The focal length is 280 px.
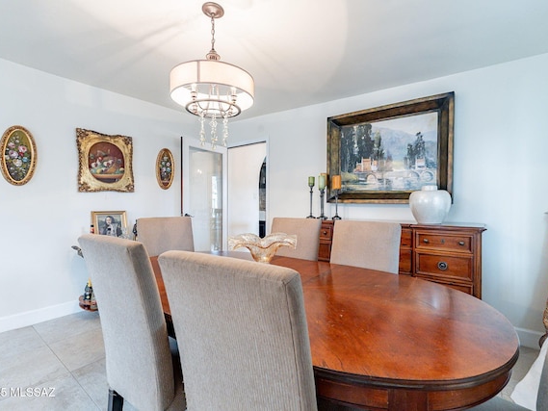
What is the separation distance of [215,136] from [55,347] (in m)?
2.13

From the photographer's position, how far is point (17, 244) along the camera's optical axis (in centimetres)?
264

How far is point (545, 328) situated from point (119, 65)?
419cm

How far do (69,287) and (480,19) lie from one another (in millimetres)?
4242

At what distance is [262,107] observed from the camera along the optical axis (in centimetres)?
361

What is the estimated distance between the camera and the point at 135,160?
3.48 metres

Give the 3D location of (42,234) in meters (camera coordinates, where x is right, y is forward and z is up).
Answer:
(-2.27, 2.79, -0.28)

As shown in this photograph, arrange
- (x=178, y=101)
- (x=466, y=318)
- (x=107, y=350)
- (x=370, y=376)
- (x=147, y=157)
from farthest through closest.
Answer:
(x=147, y=157) > (x=178, y=101) > (x=107, y=350) > (x=466, y=318) > (x=370, y=376)

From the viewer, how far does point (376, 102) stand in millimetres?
3054

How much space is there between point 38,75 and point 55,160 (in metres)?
0.81

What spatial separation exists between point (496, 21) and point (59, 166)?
3916mm

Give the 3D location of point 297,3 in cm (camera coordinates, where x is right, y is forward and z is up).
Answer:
(14, 169, 122)

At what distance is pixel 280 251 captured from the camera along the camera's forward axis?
8.17ft

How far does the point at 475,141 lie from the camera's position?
2511 millimetres

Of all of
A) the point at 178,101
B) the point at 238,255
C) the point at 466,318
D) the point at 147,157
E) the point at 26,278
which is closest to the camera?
the point at 466,318

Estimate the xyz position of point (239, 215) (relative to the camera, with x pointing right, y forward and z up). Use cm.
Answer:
(-67, 550, -19)

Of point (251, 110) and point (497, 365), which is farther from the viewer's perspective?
point (251, 110)

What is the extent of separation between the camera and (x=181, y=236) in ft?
8.18

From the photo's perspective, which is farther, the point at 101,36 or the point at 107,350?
the point at 101,36

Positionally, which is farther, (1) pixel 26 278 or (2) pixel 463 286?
(1) pixel 26 278

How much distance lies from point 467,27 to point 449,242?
1.56 metres

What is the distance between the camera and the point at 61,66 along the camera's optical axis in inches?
104

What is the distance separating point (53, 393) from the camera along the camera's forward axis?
1.74m
